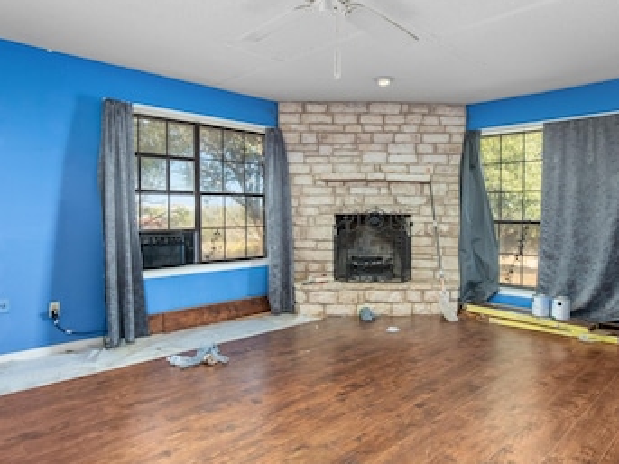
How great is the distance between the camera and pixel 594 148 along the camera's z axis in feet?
13.5

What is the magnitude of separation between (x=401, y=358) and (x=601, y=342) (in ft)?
6.30

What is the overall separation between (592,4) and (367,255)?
3.55 meters

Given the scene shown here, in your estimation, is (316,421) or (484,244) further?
(484,244)

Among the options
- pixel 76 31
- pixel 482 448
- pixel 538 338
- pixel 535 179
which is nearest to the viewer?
pixel 482 448

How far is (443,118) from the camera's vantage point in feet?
17.0

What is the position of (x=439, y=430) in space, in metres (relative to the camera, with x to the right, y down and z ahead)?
(0.73, 1.08, 2.41)

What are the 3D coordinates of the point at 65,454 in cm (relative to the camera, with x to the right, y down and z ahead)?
(-118, 109, 241)

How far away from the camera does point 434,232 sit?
17.1 ft

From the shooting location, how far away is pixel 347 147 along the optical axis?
17.2 ft

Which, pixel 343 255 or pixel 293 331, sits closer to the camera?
pixel 293 331

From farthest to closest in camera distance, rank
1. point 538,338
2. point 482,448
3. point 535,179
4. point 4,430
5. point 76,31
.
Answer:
point 535,179, point 538,338, point 76,31, point 4,430, point 482,448

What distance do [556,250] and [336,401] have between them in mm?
3068

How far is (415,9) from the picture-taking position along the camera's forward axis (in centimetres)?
270

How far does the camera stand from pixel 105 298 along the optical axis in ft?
13.7

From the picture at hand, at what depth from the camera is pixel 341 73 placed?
4053 mm

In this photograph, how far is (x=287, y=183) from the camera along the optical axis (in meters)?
5.28

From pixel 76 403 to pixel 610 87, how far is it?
5165 mm

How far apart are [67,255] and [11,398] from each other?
4.17ft

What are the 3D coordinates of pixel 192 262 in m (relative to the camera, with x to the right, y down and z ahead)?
(-1.20, 0.31, 4.92)

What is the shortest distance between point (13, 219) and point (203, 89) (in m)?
2.07

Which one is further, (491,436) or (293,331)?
(293,331)

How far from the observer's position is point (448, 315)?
478cm
